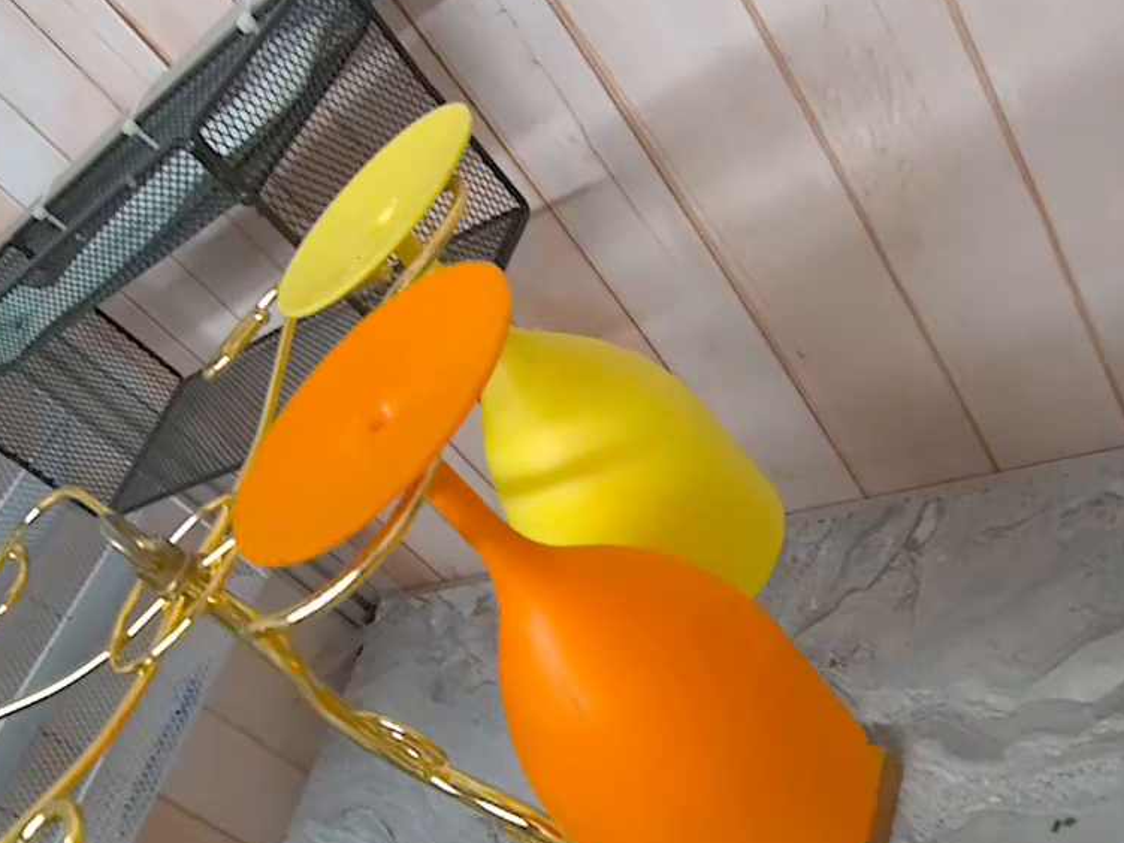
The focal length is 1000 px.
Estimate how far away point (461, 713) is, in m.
0.72
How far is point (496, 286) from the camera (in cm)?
21.7
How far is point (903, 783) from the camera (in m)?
0.47
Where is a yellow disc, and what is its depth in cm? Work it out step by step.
Position in the image: (392, 190)
Edge pixels: (284, 314), (468, 110)
Span in the image = √((468 − 284)² + (314 − 110)²) = 275 px
Actual span ≈ 7.5 cm
Distance from the camera = focal length × actual span ÷ span in the image = 1000 × 7.5 ÷ 275 = 27.3 cm
